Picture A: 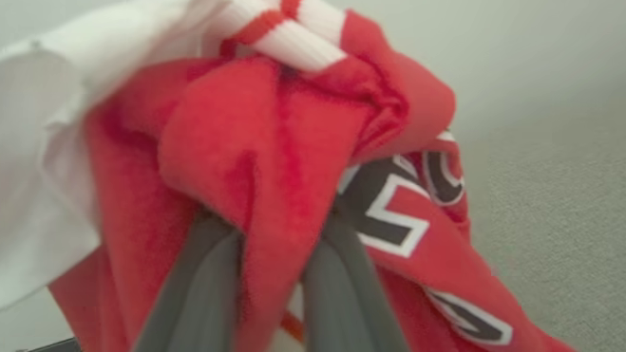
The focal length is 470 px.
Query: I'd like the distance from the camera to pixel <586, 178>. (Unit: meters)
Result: 0.382 m.
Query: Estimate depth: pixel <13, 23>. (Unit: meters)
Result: 0.480 m.
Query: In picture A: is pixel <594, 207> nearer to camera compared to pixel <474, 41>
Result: Yes.
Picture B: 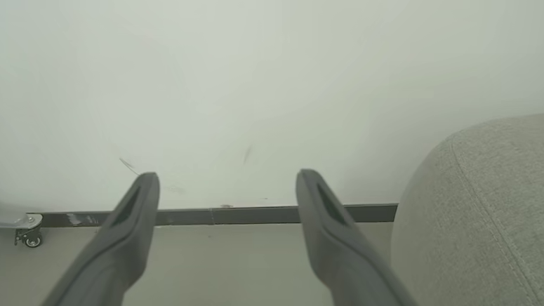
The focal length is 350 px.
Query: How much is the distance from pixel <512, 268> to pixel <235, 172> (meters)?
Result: 0.505 m.
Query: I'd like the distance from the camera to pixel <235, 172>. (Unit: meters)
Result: 0.700 m.
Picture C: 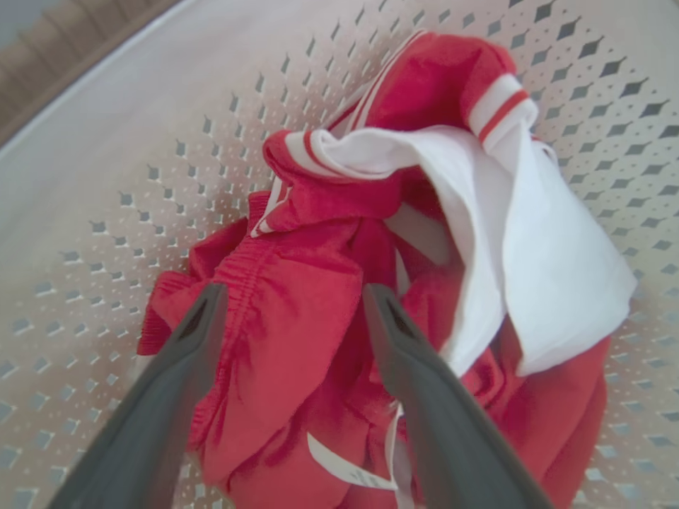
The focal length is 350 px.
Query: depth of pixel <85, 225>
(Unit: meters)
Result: 0.116 m.
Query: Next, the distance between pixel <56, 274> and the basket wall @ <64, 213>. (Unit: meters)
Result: 0.031 m.
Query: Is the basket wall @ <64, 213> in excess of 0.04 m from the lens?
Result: Yes.
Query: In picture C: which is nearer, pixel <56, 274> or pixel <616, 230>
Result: Pixel <56, 274>.
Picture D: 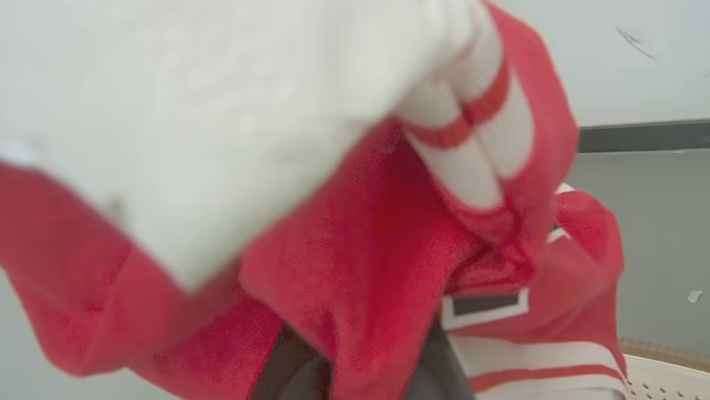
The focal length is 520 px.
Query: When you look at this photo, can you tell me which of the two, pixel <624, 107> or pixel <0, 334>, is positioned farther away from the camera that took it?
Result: Pixel <624, 107>.
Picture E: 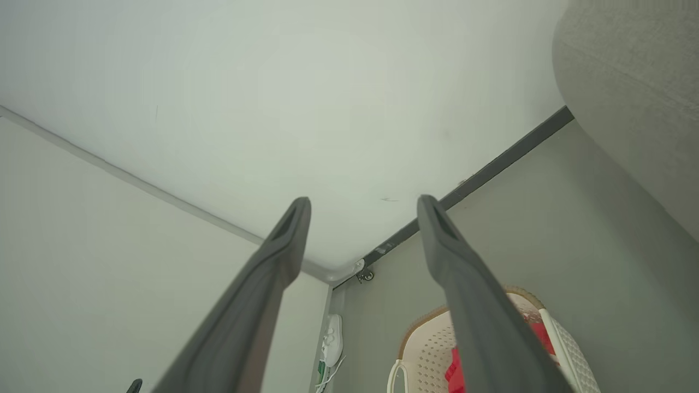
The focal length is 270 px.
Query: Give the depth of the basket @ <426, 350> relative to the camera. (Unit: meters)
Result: 0.540 m.
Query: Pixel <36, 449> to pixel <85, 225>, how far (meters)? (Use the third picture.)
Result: 0.100 m.
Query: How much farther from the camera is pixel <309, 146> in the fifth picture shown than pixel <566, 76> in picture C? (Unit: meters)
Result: 0.595 m.
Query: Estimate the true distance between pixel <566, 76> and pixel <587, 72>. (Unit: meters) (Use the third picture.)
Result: 0.007 m.
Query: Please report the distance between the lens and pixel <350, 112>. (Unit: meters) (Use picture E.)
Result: 0.669 m.
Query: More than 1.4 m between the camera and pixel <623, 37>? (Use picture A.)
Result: No.
